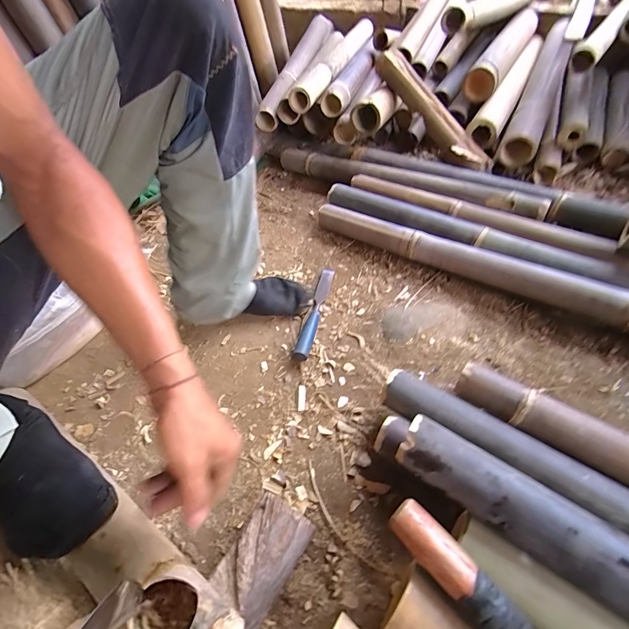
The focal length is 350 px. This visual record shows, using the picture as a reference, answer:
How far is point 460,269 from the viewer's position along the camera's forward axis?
2.187ft

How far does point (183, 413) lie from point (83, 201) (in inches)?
7.73

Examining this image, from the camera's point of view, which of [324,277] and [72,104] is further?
[324,277]

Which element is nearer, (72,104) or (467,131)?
(72,104)

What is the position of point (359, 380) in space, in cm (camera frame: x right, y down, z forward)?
(7.4, 10.7, 56.4)

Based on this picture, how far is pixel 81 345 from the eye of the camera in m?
0.645

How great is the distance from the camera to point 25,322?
1.320ft

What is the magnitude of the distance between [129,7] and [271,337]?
45.6 centimetres

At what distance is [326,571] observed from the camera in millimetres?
409

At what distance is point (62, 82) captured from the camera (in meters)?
0.339

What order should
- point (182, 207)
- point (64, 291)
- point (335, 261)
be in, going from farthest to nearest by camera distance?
point (335, 261)
point (64, 291)
point (182, 207)

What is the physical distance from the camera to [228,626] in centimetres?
30.4

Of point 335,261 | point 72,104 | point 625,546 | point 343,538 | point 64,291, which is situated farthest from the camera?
point 335,261

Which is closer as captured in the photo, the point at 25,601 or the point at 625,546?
the point at 625,546

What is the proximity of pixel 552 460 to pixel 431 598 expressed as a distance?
21.1 centimetres

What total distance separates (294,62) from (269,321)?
986 millimetres

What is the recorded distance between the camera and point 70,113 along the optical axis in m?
0.347

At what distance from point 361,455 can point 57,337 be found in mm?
541

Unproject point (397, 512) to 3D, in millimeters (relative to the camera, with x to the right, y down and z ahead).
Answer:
(82, 196, 345)

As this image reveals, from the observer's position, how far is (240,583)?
0.366m

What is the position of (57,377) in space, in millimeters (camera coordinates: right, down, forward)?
(-449, 111, 610)

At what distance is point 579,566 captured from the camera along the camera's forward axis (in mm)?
304

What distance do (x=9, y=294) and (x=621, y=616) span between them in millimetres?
652
